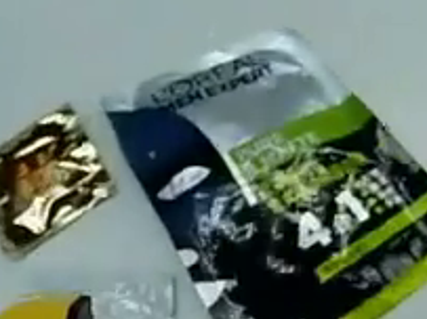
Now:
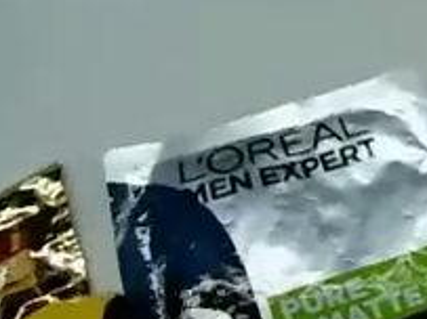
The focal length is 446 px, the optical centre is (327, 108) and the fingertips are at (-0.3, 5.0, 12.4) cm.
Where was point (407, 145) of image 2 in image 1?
[291, 65]
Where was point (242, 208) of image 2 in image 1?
[200, 110]
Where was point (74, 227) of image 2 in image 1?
[88, 139]
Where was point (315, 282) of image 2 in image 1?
[253, 138]
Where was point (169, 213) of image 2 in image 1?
[152, 122]
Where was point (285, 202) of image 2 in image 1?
[225, 103]
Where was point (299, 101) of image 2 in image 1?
[220, 49]
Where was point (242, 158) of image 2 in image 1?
[192, 84]
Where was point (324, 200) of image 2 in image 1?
[249, 99]
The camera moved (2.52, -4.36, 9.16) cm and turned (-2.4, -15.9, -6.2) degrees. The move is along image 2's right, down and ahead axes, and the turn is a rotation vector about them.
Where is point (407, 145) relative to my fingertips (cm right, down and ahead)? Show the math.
Same point in image 1: (291, 65)
Lens distortion: small
With the camera's turn undone = (291, 65) rotated by (2.4, 15.9, 6.2) degrees = (422, 48)
Shift in y = 48 - 145 = -97 px
Pixels from centre = 48 - 108 = -60 px
Depth = (focal length × move down - pixels from centre × move ahead) / shift = (446 × (-4.36) - (-60) × 9.16) / (-97) = (-1944.56 - (-549.6)) / (-97) = -1394.96 / (-97) = 14.4 cm
Right of the camera = (x - centre x) × depth / focal length = (407 - 327) × 14.4 / 446 = 2.6 cm
Down from the camera = (y - centre y) × depth / focal length = (145 - 108) × 14.4 / 446 = 1.2 cm
From the fingertips = (right, down, depth) - fingertips = (2.6, 1.2, 14.4) - (-0.3, 5.0, 12.4) = (2.9, -3.8, 2.0) cm
Between the fingers? no
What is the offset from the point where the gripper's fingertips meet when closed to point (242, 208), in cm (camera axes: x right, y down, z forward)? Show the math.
Same point in image 1: (200, 110)
Lens distortion: small
With the camera's turn undone = (200, 110) rotated by (2.4, 15.9, 6.2) degrees = (328, 85)
Shift in y = 85 - 208 = -123 px
Pixels from centre = 85 - 108 = -23 px
Depth = (focal length × move down - pixels from centre × move ahead) / shift = (446 × (-4.36) - (-23) × 9.16) / (-123) = (-1944.56 - (-210.68)) / (-123) = -1733.88 / (-123) = 14.1 cm
Right of the camera ≈ -2.8 cm
Down from the camera ≈ 3.3 cm
From the fingertips = (right, down, depth) - fingertips = (-2.8, 3.3, 14.1) - (-0.3, 5.0, 12.4) = (-2.5, -1.7, 1.7) cm
Between the fingers? no
